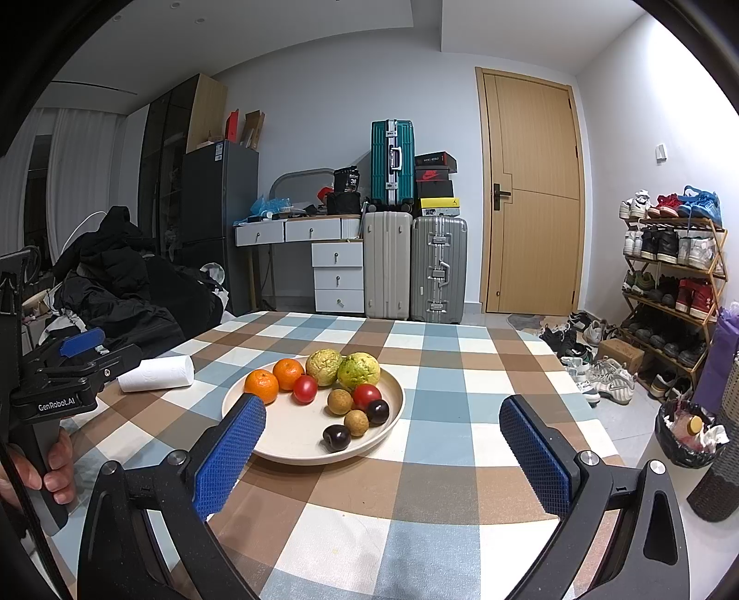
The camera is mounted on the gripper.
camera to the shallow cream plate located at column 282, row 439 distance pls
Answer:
26.6 cm
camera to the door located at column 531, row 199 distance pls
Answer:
227.5 cm
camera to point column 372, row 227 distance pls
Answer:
207.6 cm
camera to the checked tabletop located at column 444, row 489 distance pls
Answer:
20.8 cm
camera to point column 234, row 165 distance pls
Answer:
199.4 cm
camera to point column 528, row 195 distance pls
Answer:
227.0 cm
